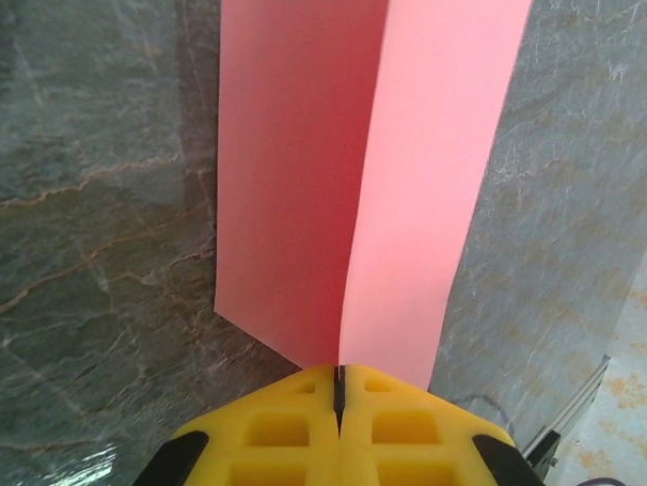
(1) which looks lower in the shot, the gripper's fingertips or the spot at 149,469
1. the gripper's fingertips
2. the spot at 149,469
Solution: 2
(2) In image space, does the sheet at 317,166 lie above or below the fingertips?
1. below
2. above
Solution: 2
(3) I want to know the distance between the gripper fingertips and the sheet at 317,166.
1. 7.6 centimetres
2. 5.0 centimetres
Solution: 2
